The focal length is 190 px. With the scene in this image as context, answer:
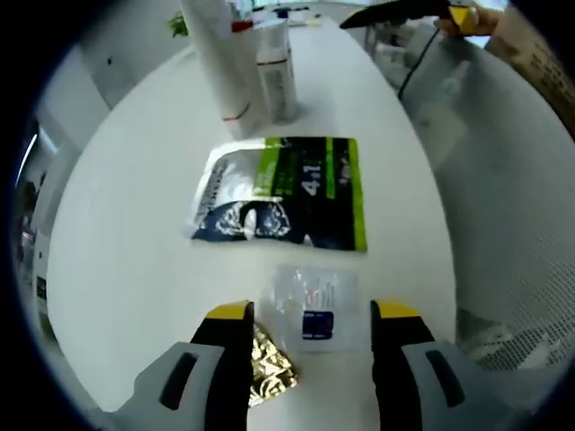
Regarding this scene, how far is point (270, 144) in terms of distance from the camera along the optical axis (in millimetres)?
184

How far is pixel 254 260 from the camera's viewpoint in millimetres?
142

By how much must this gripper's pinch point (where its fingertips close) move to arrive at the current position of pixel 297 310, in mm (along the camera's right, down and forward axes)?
(-3, 14, 2)

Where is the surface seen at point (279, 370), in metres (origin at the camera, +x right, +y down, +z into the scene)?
(-0.019, 0.110, 0.107)

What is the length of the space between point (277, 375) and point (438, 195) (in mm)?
218

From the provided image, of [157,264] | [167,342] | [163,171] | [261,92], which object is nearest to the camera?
[167,342]

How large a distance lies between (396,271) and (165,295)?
20.2cm

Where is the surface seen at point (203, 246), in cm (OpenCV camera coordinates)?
(-8.8, 2.2, 14.7)

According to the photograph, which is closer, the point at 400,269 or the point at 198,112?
the point at 400,269

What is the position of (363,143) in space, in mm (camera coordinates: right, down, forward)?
(62, -83, 186)

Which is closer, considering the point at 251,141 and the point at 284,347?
the point at 284,347

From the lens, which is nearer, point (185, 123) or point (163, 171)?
point (163, 171)

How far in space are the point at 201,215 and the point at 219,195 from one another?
2.5 centimetres

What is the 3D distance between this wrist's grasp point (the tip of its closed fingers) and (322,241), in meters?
0.043

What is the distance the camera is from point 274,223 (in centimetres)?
14.9

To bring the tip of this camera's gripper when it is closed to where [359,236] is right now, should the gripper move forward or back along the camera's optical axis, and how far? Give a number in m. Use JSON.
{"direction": "forward", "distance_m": 0.021}

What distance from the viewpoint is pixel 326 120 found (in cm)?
20.2

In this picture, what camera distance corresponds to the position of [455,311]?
0.115 metres

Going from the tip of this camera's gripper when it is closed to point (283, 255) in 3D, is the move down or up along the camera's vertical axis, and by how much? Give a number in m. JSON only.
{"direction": "up", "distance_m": 0.024}

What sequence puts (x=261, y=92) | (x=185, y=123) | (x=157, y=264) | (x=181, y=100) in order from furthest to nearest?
(x=181, y=100) → (x=185, y=123) → (x=261, y=92) → (x=157, y=264)

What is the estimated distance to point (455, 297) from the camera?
0.120 m

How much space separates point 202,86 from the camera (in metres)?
0.282

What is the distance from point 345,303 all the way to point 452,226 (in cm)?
12.9

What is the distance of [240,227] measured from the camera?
14.9 cm

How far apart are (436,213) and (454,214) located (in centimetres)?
2.7

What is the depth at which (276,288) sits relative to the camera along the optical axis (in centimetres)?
13.3

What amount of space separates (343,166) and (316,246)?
0.263ft
